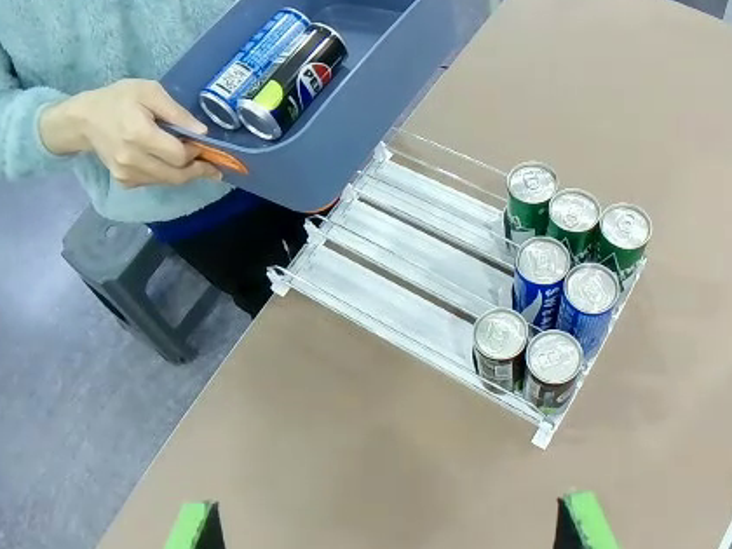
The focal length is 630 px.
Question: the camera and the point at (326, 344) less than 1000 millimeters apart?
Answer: yes

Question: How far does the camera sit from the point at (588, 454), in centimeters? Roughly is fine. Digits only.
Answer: 61

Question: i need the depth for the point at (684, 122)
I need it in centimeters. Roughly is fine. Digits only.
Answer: 78

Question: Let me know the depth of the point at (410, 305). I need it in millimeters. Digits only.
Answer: 724

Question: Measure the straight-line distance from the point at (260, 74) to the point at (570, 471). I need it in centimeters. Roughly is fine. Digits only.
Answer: 51

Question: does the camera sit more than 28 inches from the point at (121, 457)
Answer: yes

